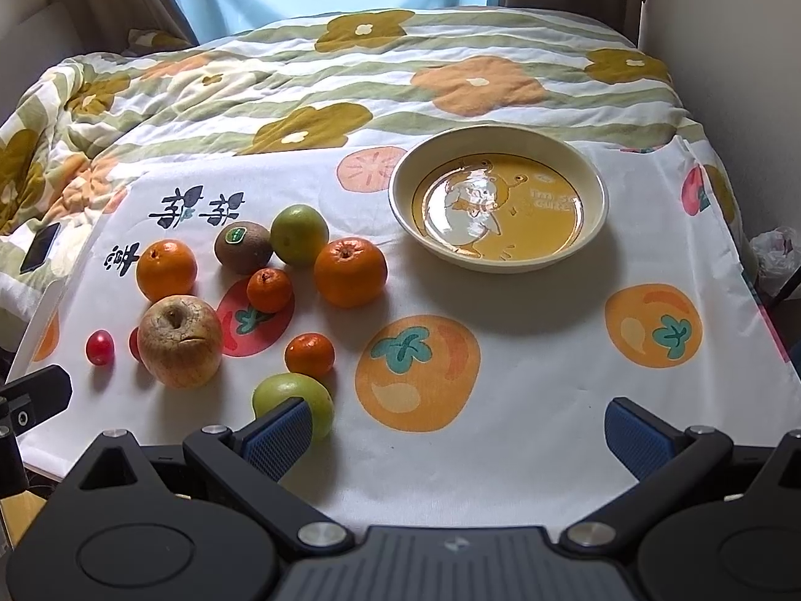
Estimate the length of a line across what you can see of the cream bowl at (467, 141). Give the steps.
True size ≈ 19.9 cm
Edge pixels: (389, 199), (607, 199)
Size in the image = 607 - 389 = 218 px
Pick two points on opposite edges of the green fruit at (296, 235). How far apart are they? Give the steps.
True size ≈ 5.2 cm
Edge pixels: (281, 259), (315, 209)
Size in the image = sqrt((315 - 281)^2 + (259 - 209)^2) = 60 px
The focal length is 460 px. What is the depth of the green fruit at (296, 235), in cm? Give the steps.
Depth = focal length * true size / size in the image = 460 * 5.2 / 60 = 39.9 cm
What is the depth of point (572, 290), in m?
0.38
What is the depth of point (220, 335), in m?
0.32
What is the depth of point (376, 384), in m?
0.33
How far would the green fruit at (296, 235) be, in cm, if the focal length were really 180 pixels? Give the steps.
Depth = focal length * true size / size in the image = 180 * 5.2 / 60 = 15.6 cm
